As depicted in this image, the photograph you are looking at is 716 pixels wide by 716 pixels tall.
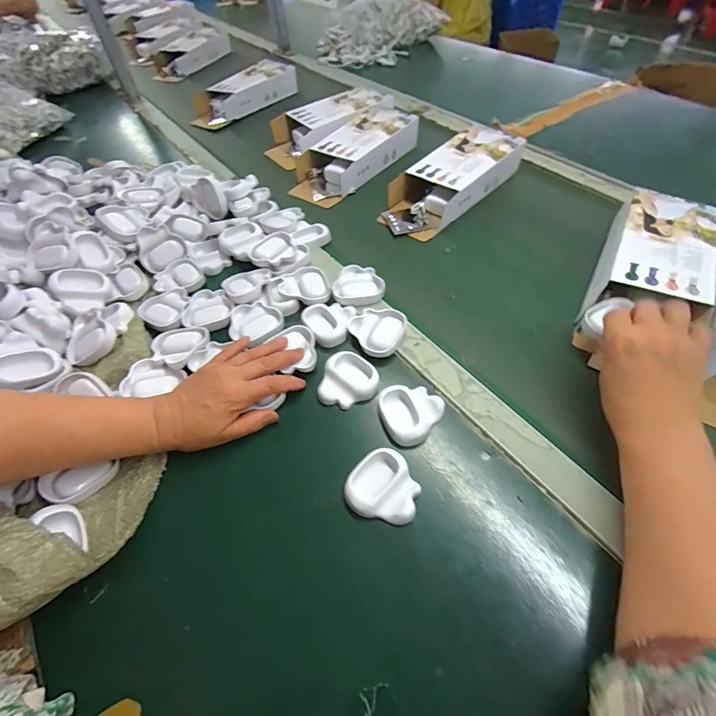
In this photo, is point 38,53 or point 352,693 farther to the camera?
point 38,53

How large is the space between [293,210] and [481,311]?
320 mm

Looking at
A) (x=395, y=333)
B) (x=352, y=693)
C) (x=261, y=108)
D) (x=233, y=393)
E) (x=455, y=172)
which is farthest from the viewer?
(x=261, y=108)

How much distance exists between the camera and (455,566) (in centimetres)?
31.6

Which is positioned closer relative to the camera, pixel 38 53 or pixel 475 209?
pixel 475 209

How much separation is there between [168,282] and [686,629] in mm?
605

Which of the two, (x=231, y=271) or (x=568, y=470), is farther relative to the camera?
(x=231, y=271)

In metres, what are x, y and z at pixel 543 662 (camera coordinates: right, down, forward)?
(0.130, 0.213, 0.275)

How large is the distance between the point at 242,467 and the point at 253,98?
0.82 meters

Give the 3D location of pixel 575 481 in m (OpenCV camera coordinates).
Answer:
(0.190, 0.108, 0.343)

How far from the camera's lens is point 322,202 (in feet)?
2.10

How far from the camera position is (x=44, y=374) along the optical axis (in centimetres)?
40.3

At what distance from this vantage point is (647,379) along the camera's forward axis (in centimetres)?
30.7

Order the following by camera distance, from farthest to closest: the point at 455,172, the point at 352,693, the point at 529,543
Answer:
1. the point at 455,172
2. the point at 529,543
3. the point at 352,693

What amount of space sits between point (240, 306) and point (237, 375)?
13.0 cm

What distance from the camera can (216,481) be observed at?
0.38 metres

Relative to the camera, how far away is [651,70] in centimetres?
157.0

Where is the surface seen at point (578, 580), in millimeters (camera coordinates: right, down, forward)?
(169, 170, 301)

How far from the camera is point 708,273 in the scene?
0.41 metres

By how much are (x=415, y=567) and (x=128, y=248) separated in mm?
527

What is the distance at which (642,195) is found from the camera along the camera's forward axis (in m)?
0.49

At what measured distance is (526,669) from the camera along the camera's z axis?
0.28m

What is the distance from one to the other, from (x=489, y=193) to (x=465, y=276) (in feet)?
0.65
